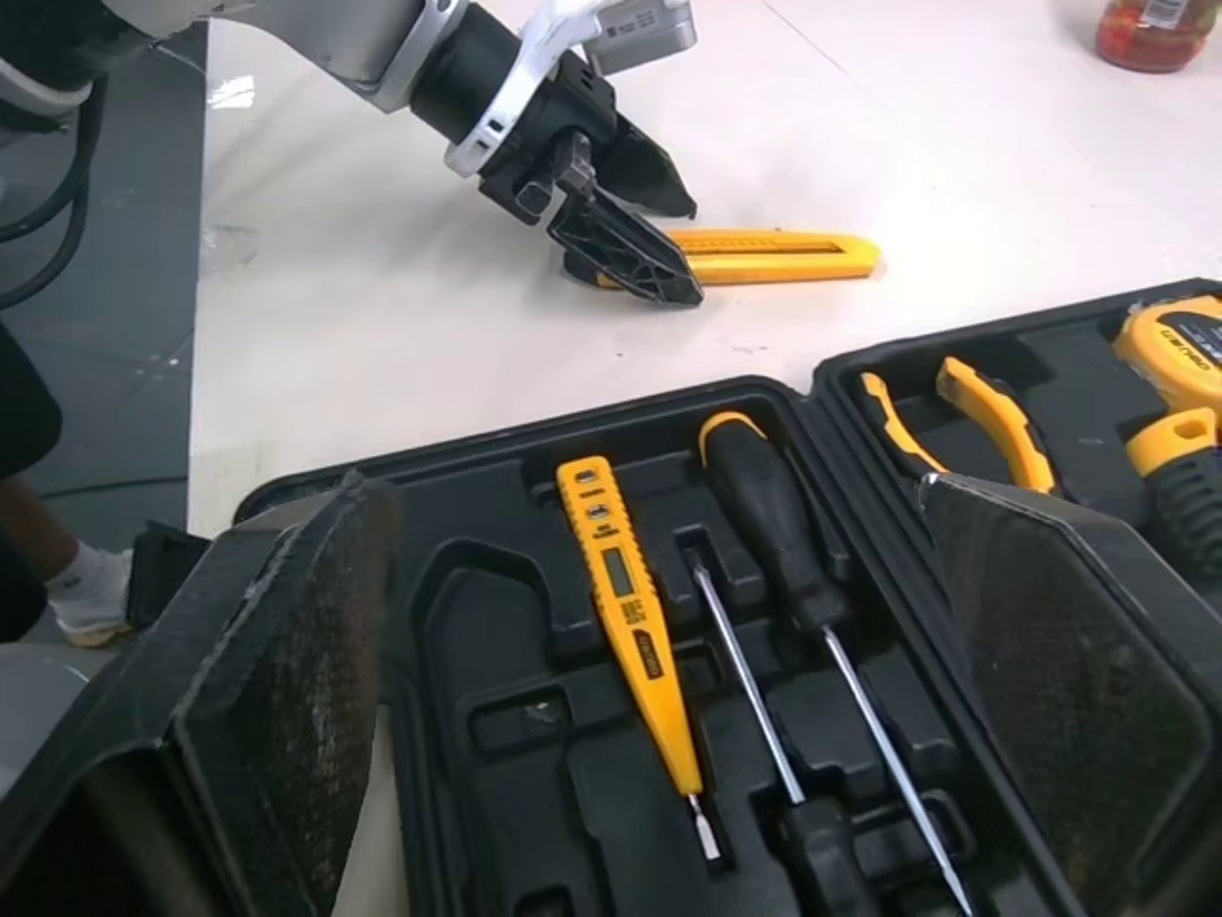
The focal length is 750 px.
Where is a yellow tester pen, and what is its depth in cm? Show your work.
Location: (625, 597)
Endpoints: (580, 461), (712, 858)
Span in pixels = √((712 − 580)² + (858 − 461)²) = 418 px
Physical span ≈ 12.2 cm
Distance from the camera = focal length × physical span ÷ span in pixels = 750 × 12.2 ÷ 418 = 21.9 cm
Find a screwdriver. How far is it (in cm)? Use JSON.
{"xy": [753, 482], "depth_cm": 23.5}
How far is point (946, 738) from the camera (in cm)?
19.0
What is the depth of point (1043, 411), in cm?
25.1
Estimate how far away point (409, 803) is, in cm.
18.1
